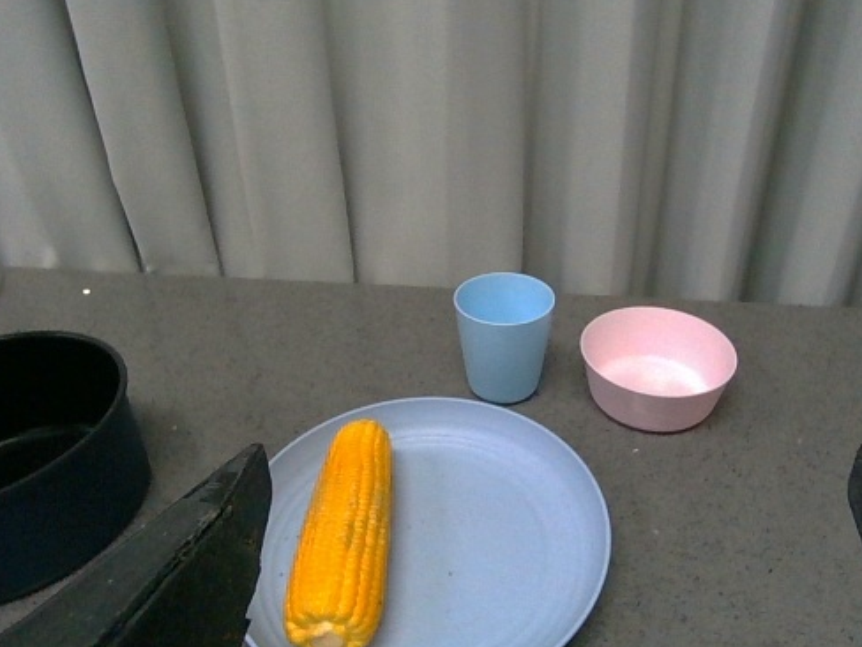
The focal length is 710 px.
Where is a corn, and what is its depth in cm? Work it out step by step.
Location: (336, 587)
Opposite edges: (300, 534), (387, 541)
Apparent size = √((387 - 300)² + (541 - 534)²) = 87 px
Physical size ≈ 4.8 cm
Distance from the camera = focal length × physical size / apparent size = 710 × 4.8 / 87 = 39.2 cm
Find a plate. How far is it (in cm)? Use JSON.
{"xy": [500, 517], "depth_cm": 45.3}
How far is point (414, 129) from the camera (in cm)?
64.6
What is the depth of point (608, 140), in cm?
64.1
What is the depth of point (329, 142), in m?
0.661
